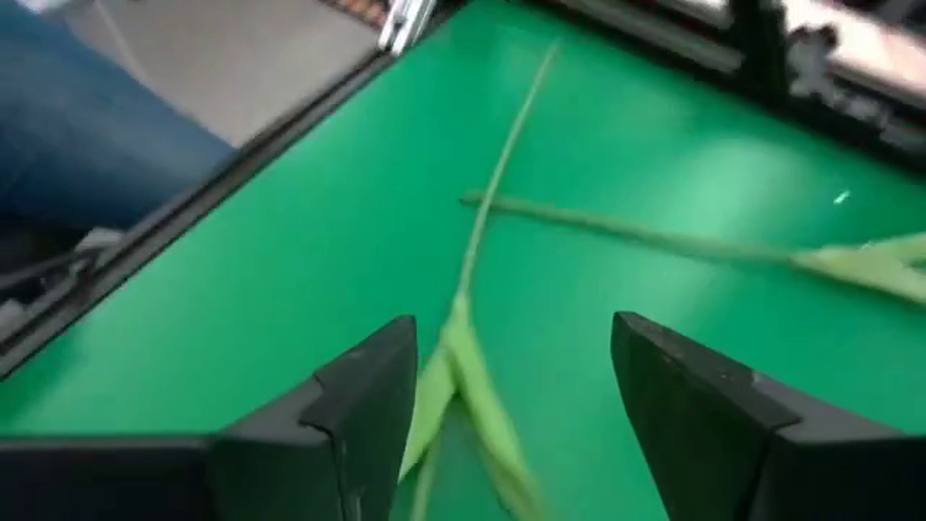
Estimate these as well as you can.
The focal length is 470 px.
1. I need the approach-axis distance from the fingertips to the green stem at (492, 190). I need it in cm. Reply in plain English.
In the pointing direction, the distance still to close between the jaws and the green stem at (492, 190) is 18.4 cm.
